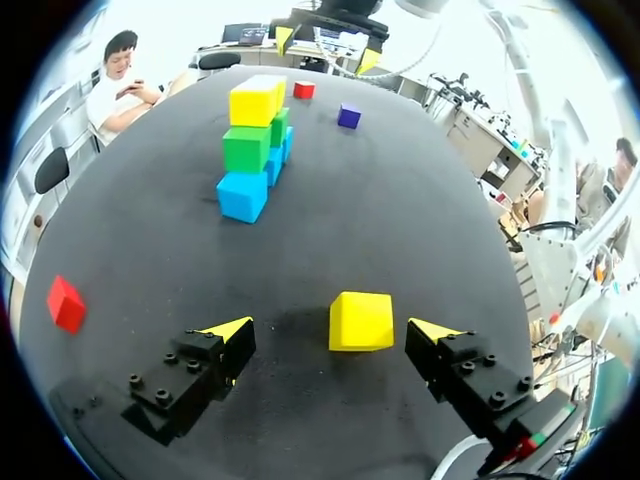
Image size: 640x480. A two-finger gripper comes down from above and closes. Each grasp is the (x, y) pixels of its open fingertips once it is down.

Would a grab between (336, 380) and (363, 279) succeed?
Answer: Yes

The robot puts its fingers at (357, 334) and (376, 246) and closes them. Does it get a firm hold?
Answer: No

